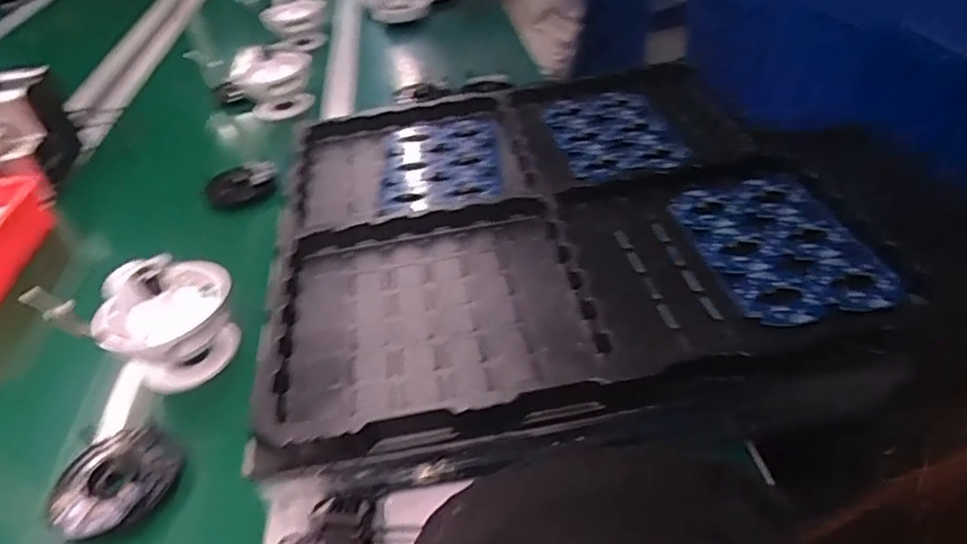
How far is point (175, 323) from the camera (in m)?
0.58
